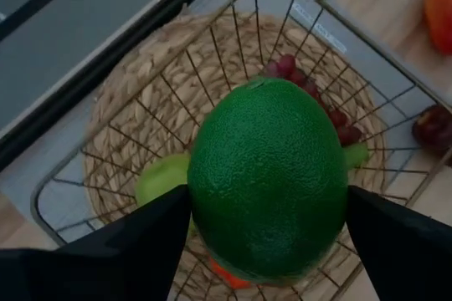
How wide is the lime at pixel 268,177 from the gripper's point of view? 0.060 m
